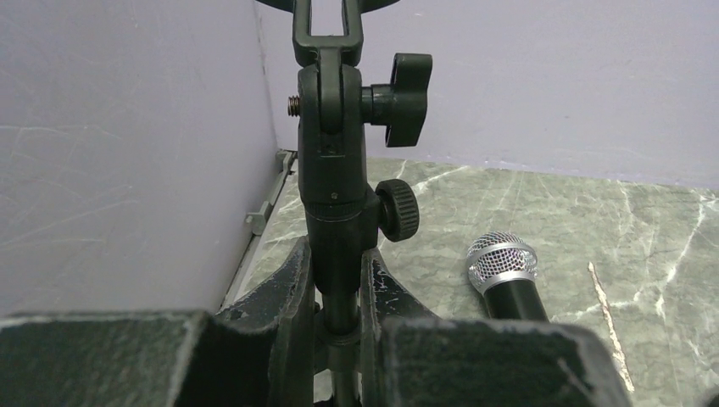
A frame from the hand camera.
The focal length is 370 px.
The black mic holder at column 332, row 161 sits five centimetres from the gripper's fingertips.
